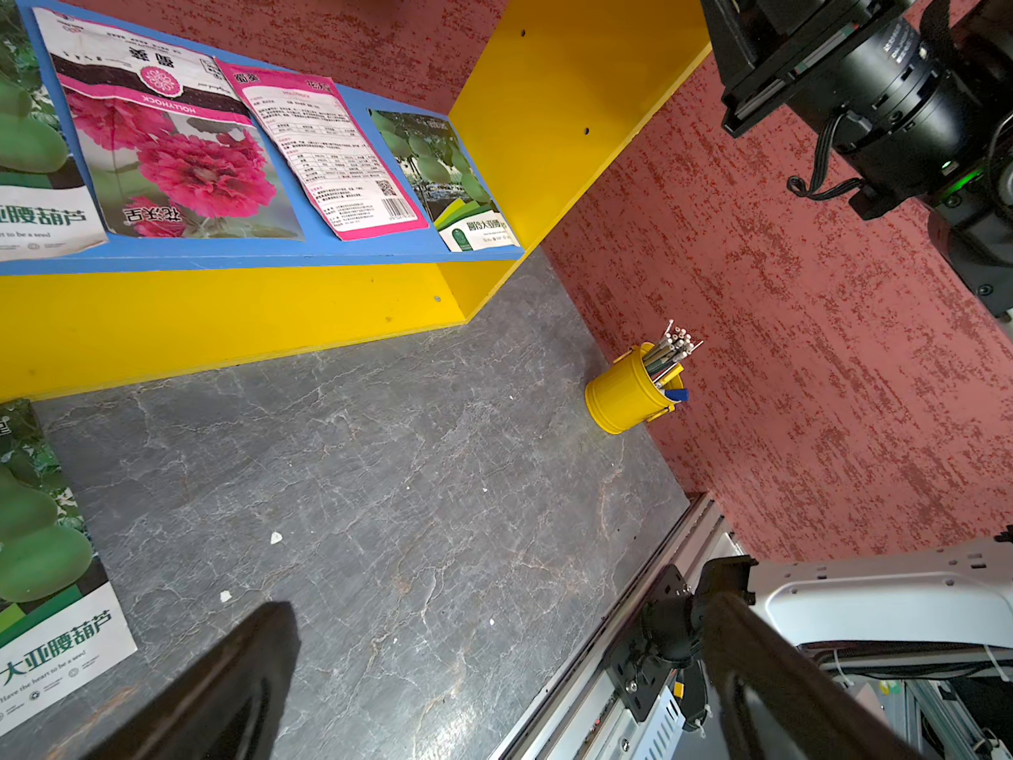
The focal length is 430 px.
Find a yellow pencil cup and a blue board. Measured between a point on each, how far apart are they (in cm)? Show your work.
Yellow pencil cup: at (623, 397), depth ≈ 63.3 cm
Blue board: at (130, 254), depth ≈ 23.8 cm
Difference in the image plane ≈ 40.2 cm
Depth difference = 63.3 - 23.8 = 39.5 cm
Total distance = sqrt(difference in the image plane^2 + depth difference^2) = sqrt(40.2^2 + 39.5^2) = 56.4 cm
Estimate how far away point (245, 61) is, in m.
0.364
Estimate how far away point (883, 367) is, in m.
0.582
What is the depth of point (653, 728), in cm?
47.5
